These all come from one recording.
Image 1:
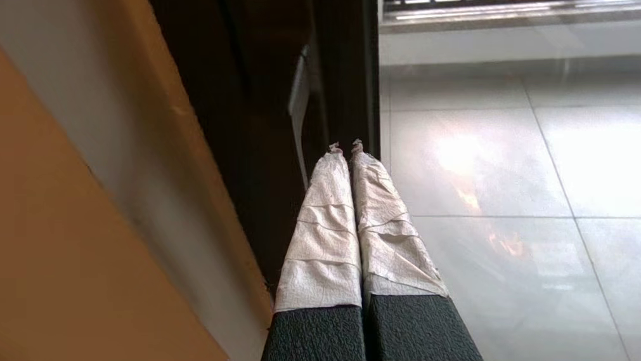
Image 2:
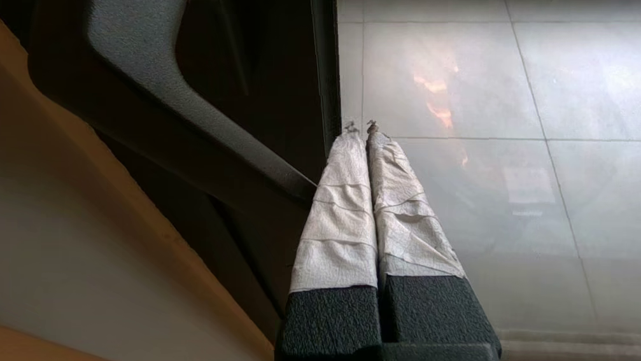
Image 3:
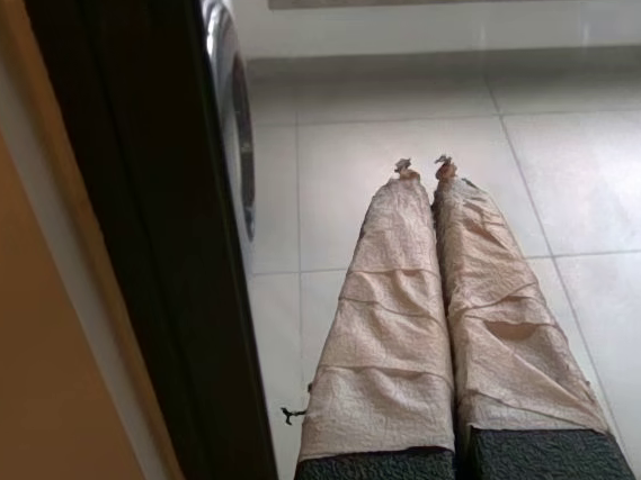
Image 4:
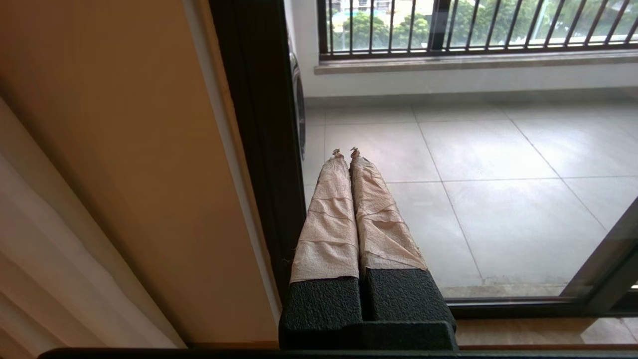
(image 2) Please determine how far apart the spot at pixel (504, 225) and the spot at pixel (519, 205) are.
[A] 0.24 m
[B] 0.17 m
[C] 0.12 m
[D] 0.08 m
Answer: [D]
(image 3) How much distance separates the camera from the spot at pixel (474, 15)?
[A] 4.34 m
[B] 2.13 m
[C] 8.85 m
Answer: [B]
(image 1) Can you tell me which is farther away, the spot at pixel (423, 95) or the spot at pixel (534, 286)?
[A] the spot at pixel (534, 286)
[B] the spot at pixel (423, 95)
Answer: [B]
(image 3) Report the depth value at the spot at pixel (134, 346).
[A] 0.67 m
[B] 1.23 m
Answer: [A]
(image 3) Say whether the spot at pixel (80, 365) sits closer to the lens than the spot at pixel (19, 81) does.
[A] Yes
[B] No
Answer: [B]
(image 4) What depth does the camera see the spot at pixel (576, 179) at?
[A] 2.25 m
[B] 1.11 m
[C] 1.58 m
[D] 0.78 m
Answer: [C]
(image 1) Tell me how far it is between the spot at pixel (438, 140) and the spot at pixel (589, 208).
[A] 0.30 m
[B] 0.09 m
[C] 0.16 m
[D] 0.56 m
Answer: [D]
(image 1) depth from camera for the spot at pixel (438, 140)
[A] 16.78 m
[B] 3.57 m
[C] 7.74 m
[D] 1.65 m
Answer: [D]
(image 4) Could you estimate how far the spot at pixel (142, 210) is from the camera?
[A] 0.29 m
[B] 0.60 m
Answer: [B]
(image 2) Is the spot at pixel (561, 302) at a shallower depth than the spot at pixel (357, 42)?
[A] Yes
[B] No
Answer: [A]
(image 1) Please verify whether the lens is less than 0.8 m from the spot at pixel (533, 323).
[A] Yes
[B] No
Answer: [B]
